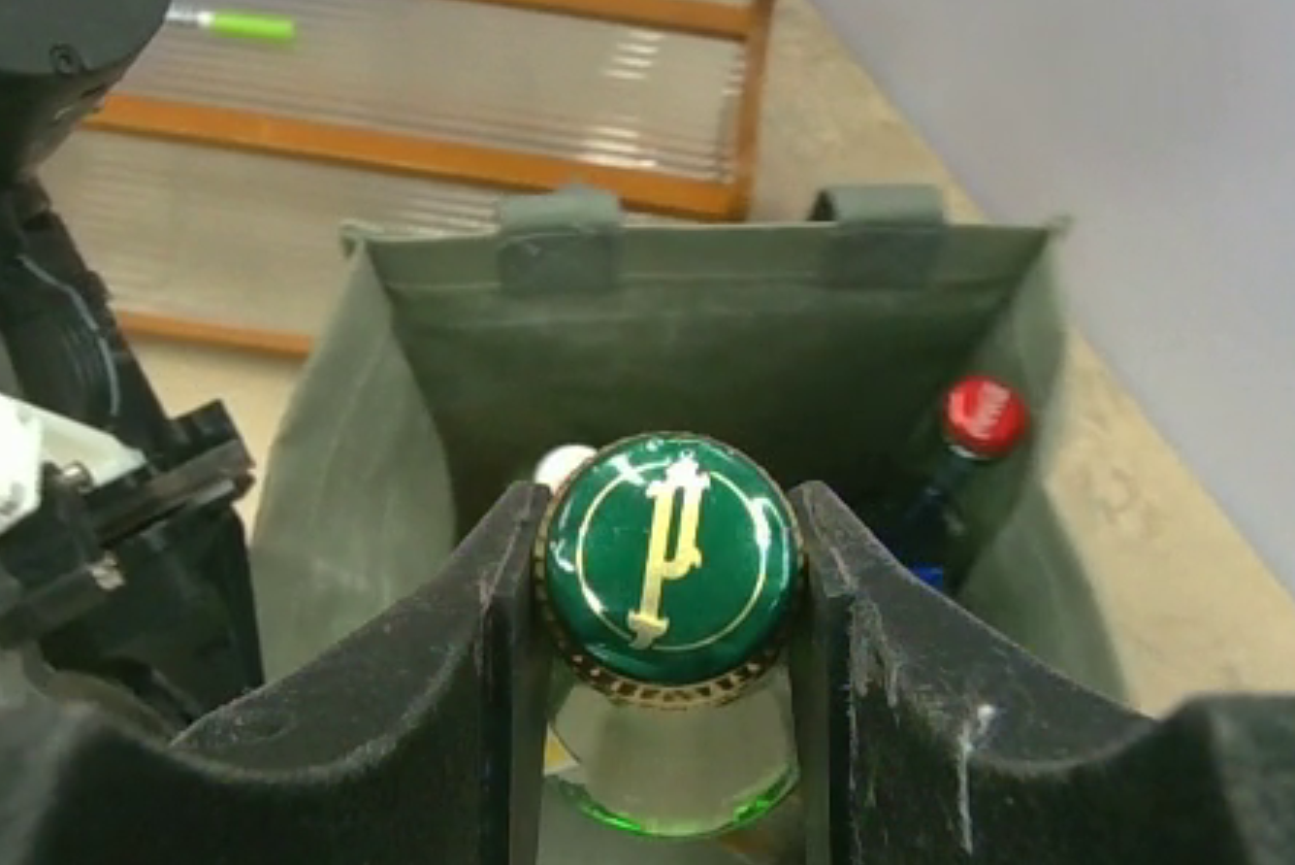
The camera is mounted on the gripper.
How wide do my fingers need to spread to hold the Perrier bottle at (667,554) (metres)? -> 0.022
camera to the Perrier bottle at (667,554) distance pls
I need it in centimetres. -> 11.0
